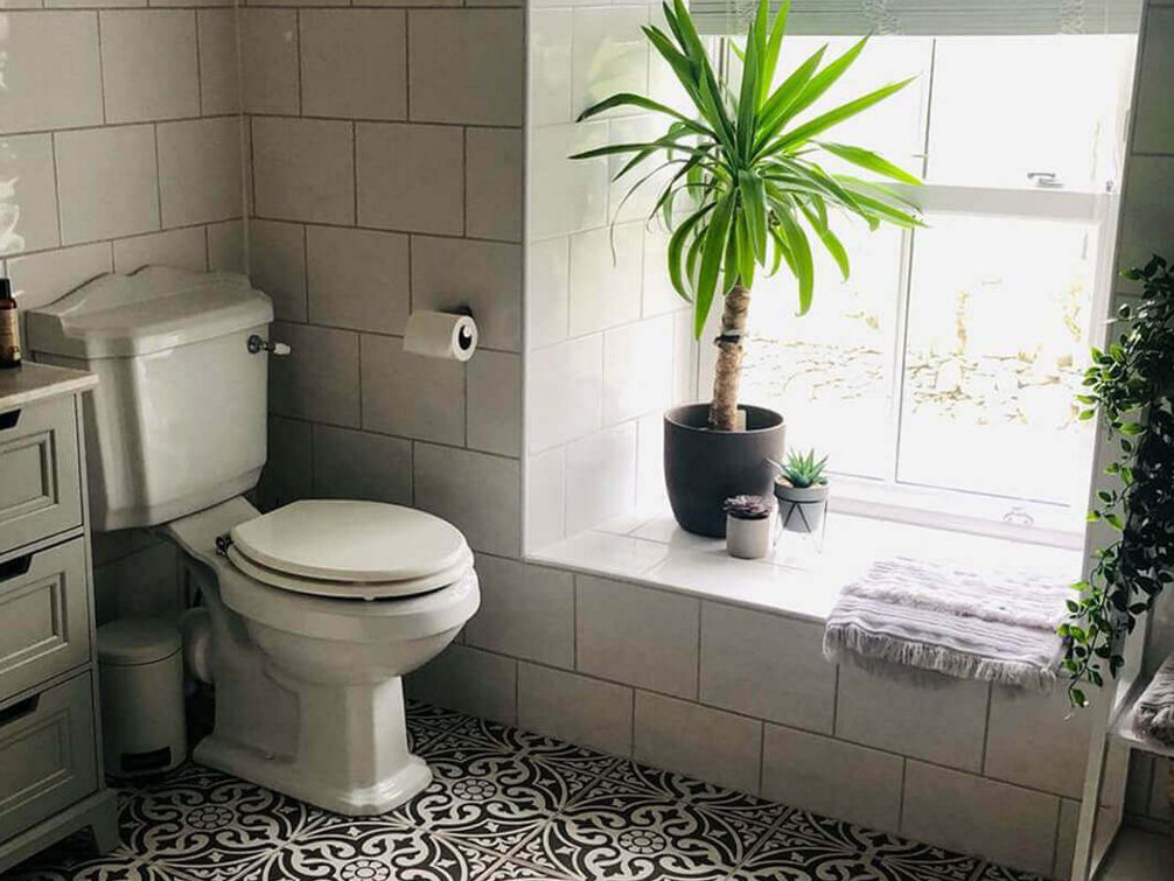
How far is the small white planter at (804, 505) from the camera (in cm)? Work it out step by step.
Endpoints: (774, 494), (828, 494)
Actual size ≈ 10.8 cm
Apparent size = 828 - 774 = 54 px
Focal length ≈ 1630 px
Distance = focal length * actual size / apparent size = 1630 * 10.8 / 54 = 326.0 cm
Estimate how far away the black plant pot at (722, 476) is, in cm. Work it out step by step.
Endpoints: (709, 405), (709, 539)
Actual size ≈ 27.5 cm
Apparent size = 539 - 405 = 134 px
Distance = focal length * actual size / apparent size = 1630 * 27.5 / 134 = 334.5 cm
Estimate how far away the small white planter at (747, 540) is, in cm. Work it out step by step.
Endpoints: (725, 537), (774, 537)
Actual size ≈ 9.7 cm
Apparent size = 774 - 725 = 49 px
Distance = focal length * actual size / apparent size = 1630 * 9.7 / 49 = 322.7 cm
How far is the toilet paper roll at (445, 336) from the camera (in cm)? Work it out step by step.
Endpoints: (402, 336), (478, 336)
Actual size ≈ 14.8 cm
Apparent size = 478 - 402 = 76 px
Distance = focal length * actual size / apparent size = 1630 * 14.8 / 76 = 317.4 cm
